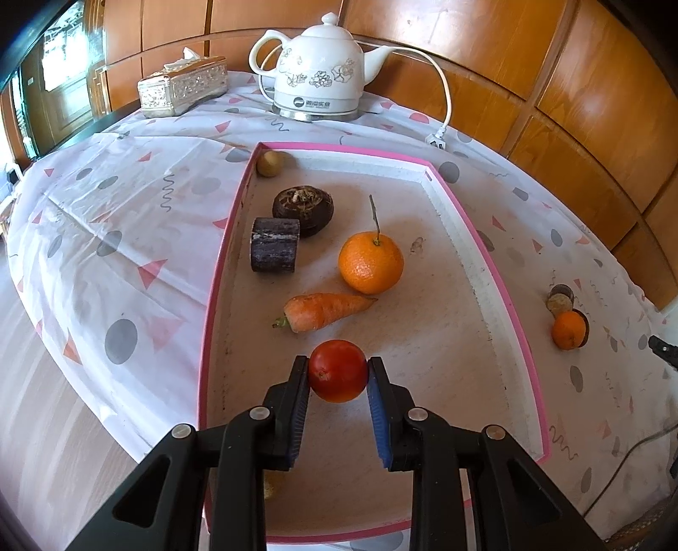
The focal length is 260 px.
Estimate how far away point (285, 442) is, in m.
0.07
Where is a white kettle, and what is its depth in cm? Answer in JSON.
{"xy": [321, 73], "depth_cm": 27.5}
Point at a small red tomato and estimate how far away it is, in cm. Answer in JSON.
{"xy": [337, 366], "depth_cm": 10.2}
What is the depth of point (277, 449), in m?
0.06
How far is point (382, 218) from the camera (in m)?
0.22
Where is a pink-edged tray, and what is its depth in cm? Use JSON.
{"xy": [445, 332], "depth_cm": 16.8}
